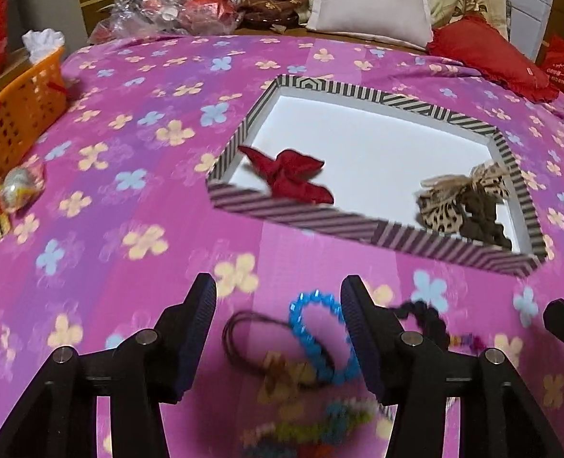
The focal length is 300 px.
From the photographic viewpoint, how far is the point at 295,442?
153 mm

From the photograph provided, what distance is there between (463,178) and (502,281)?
109 millimetres

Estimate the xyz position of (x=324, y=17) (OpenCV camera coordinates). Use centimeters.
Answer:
(13.0, -62.7, 71.1)

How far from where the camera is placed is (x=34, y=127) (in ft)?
1.100

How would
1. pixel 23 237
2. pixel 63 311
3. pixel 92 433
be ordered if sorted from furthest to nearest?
pixel 23 237 → pixel 63 311 → pixel 92 433

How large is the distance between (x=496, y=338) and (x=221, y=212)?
272 mm

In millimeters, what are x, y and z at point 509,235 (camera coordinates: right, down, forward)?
(249, 11, 253)

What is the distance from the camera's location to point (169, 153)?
1.038ft

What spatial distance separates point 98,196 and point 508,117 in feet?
2.270

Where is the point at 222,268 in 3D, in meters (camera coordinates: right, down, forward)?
(-0.048, 0.031, 0.232)

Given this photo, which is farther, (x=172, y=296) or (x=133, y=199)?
(x=133, y=199)

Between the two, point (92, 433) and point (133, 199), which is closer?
point (92, 433)

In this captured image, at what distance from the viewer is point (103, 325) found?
7.65 inches

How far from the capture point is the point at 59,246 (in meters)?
0.235

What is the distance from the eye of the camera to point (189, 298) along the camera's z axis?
0.099 m

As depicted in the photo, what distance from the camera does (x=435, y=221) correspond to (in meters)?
0.254

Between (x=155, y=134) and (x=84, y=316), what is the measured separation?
228 mm

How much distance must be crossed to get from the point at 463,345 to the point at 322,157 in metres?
0.234

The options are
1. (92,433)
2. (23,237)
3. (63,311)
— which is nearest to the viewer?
(92,433)

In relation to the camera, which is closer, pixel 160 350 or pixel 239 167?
pixel 160 350

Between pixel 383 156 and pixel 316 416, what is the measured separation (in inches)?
10.72

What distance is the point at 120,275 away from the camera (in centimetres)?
22.2

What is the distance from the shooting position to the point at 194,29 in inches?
25.50
